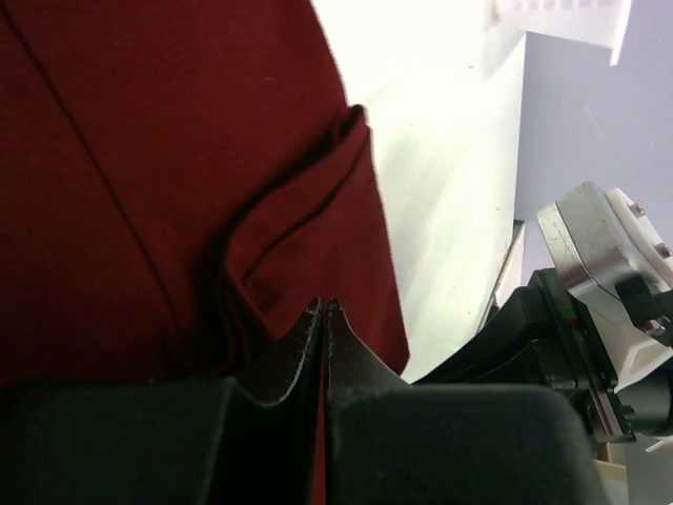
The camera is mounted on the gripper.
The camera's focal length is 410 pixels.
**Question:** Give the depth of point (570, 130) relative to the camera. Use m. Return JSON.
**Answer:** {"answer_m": 0.614}

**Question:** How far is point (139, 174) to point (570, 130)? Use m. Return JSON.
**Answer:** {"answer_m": 0.666}

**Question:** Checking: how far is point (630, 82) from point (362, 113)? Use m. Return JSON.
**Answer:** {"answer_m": 0.553}

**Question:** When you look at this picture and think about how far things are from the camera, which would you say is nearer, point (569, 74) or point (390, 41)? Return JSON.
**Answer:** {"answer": "point (390, 41)"}

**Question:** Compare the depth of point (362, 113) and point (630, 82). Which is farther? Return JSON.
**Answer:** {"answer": "point (630, 82)"}

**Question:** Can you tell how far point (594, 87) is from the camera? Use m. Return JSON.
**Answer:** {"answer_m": 0.563}

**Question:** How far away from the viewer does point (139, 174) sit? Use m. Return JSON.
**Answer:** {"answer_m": 0.104}

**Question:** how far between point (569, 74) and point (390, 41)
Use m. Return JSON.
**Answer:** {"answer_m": 0.478}

